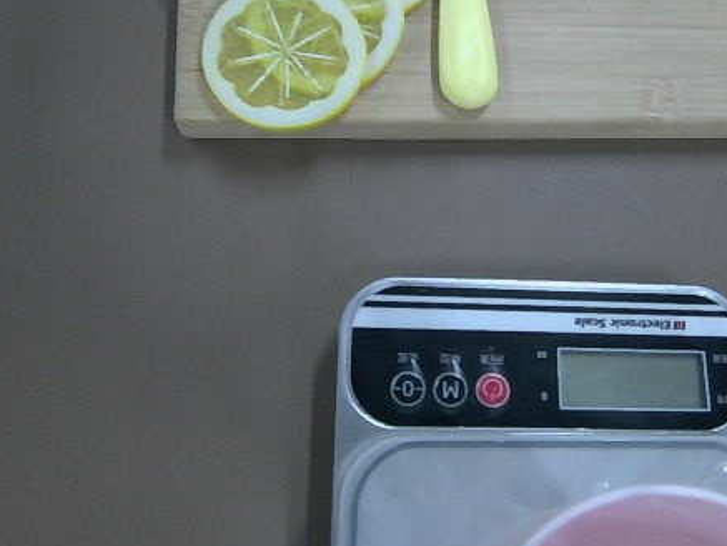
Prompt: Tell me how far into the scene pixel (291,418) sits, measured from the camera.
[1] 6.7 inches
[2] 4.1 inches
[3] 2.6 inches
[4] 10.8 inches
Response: 4

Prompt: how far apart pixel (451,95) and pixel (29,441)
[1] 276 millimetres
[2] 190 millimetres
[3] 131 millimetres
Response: 2

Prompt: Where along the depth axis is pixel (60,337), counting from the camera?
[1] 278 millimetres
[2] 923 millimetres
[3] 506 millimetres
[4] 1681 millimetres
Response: 1

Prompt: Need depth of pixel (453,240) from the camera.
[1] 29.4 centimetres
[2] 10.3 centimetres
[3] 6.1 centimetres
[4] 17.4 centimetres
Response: 1

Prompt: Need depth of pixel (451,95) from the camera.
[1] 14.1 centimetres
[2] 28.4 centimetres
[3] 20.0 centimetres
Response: 2

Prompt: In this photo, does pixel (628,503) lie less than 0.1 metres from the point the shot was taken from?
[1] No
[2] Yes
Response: 1

